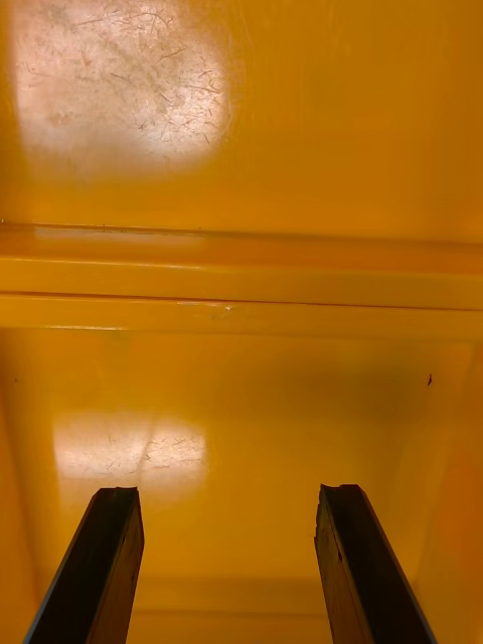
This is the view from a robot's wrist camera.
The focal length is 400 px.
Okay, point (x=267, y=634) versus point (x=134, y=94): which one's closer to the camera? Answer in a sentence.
Between point (x=134, y=94) and point (x=267, y=634), the nearer to the camera turns out to be point (x=134, y=94).
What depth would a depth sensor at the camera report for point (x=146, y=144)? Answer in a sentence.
In this image, the depth of point (x=146, y=144) is roughly 208 millimetres.
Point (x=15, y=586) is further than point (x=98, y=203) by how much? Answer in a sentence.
Depth-wise, point (x=15, y=586) exceeds point (x=98, y=203) by 71 millimetres.
